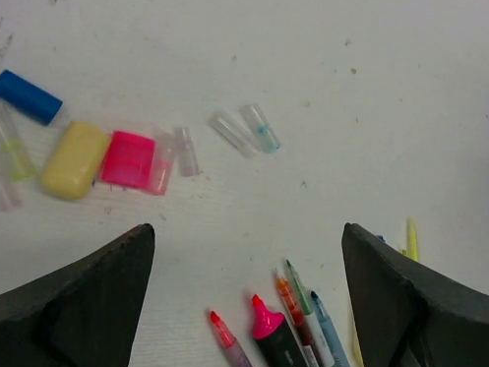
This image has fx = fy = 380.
the glossy blue cap horizontal side vs hand:
left
fingertip distance (the thick pale-yellow highlighter):
0.118 m
the glossy blue cap range from camera:
0.199 m
